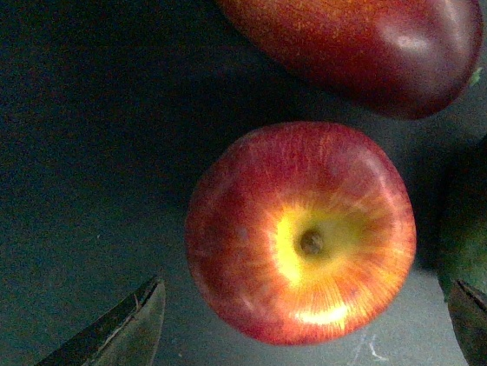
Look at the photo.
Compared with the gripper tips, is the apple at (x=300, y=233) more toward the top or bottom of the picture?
top

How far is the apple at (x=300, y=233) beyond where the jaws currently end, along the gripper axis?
approximately 1.0 cm

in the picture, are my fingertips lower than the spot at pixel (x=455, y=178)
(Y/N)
Y

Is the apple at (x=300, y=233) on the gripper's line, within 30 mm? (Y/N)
Y

